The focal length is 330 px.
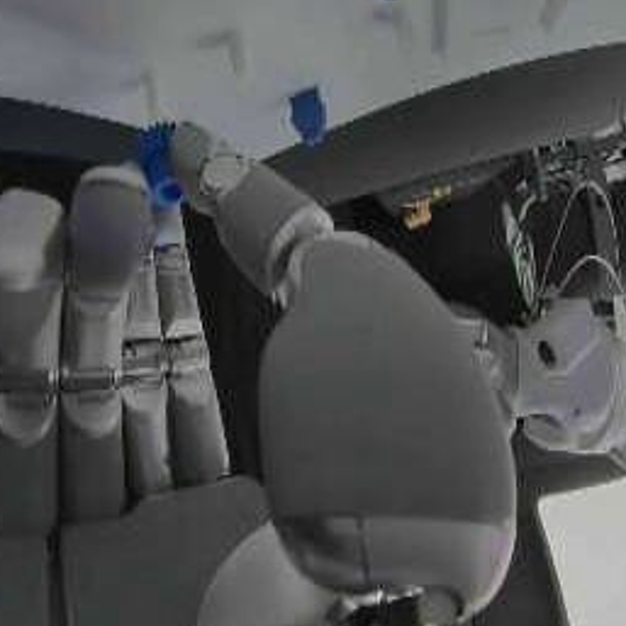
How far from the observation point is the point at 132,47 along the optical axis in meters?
0.097

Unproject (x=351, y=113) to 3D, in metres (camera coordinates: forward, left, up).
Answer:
(0.231, -0.033, 0.118)

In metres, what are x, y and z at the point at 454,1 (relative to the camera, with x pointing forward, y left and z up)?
(0.114, -0.068, 0.103)

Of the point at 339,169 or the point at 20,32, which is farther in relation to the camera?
the point at 339,169

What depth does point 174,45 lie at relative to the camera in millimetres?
106

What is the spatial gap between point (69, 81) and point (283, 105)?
12.8 centimetres

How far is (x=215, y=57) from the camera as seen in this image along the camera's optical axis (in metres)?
0.124

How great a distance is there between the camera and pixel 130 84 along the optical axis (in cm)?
11.7

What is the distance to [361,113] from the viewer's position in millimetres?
235

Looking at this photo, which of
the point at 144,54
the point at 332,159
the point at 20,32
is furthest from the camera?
the point at 332,159

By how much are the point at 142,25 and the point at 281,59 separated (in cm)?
7.1

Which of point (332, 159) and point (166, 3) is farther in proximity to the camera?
point (332, 159)

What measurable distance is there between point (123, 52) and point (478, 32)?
17.4 cm

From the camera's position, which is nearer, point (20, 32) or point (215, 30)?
point (20, 32)

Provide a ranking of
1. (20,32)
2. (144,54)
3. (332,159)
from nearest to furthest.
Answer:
(20,32) < (144,54) < (332,159)

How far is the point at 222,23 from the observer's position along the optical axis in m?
0.104

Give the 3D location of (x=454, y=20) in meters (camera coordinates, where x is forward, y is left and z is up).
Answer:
(0.129, -0.074, 0.107)

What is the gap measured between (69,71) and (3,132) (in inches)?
2.54

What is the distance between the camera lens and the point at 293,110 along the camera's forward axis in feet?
0.591

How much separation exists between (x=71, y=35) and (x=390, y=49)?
153mm

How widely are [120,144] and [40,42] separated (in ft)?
0.364

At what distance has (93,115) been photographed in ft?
0.432

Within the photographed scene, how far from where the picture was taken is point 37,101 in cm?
9.6
